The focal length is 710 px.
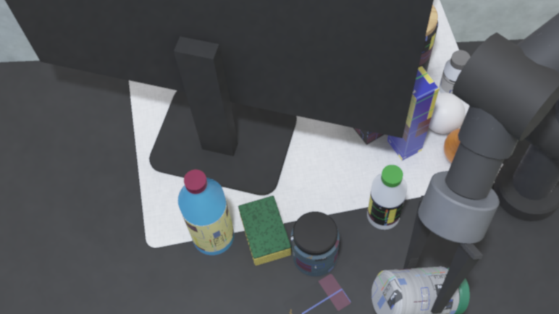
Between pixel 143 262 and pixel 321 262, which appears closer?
pixel 321 262

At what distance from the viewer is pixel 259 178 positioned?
114.0 centimetres

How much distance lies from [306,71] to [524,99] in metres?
0.324

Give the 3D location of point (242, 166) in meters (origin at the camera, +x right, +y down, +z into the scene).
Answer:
(-0.060, 0.015, 1.152)

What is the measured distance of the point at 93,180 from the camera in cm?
116.2

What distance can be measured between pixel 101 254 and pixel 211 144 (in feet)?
0.804

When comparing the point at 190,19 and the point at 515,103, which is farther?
the point at 190,19

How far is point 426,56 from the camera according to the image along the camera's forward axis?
3.798ft

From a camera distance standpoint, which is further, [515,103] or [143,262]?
[143,262]

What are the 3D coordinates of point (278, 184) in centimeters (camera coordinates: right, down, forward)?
(-0.2, 4.4, 114.5)

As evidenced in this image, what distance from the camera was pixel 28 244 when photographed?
111.3cm

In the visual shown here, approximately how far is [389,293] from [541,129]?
30.6 centimetres

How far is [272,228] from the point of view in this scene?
3.509 feet

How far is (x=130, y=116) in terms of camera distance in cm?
121.8

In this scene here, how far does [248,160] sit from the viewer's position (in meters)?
1.156

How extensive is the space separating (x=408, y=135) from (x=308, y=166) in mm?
175

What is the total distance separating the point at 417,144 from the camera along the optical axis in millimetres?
1129
